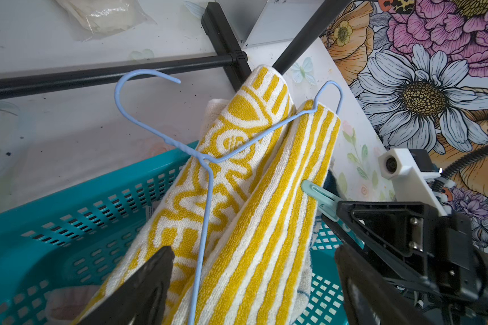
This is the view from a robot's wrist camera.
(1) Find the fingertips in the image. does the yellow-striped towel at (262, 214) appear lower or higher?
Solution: higher
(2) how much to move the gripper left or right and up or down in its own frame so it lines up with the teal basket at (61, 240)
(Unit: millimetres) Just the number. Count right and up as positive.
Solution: -183, -64
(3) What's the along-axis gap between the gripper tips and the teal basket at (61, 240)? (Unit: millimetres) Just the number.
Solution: 61
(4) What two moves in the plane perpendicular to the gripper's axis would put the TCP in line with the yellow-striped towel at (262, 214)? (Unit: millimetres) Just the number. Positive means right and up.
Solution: 4, -32
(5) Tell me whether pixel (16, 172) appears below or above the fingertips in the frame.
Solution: above
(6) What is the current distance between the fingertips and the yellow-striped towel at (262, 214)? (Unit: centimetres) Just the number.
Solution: 6.8
